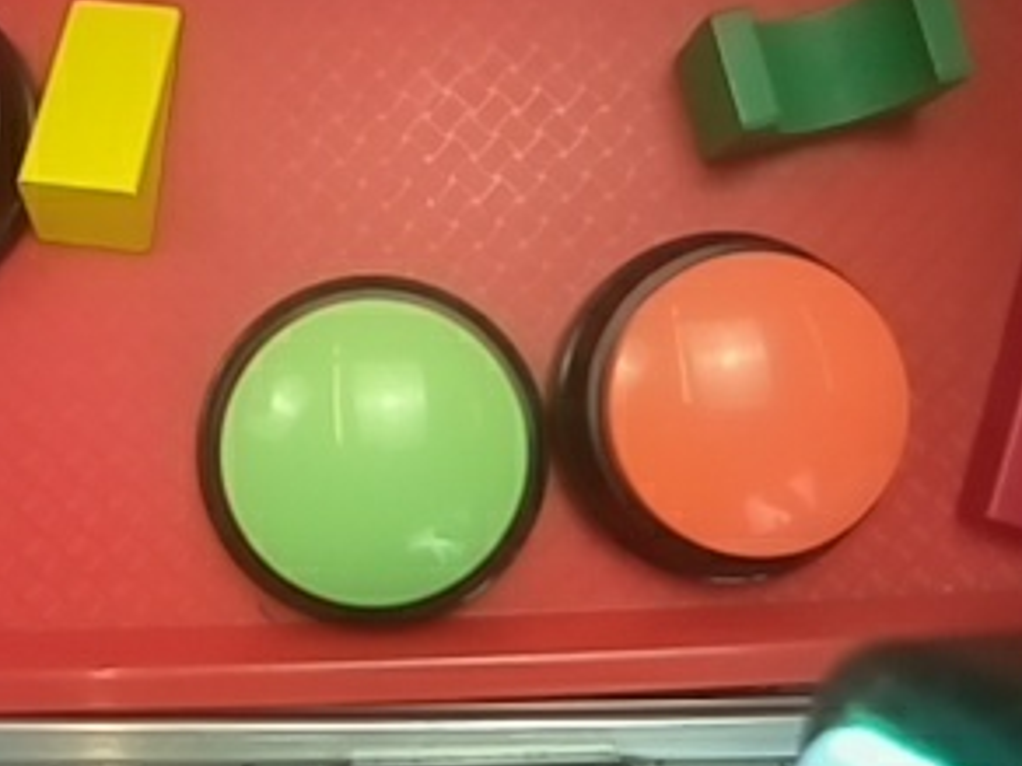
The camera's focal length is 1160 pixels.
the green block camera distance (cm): 29.1
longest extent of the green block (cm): 6.9
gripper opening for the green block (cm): 2.9
